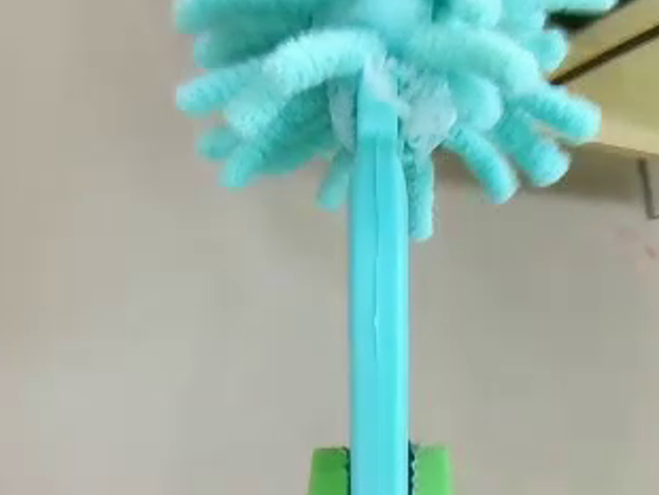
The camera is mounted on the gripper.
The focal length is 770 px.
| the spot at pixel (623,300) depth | 30.1 inches |
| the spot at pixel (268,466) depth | 21.3 inches |
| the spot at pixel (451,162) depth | 26.9 inches |
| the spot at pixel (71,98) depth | 20.6 inches |
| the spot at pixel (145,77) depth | 21.8 inches |
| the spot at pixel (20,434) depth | 18.2 inches |
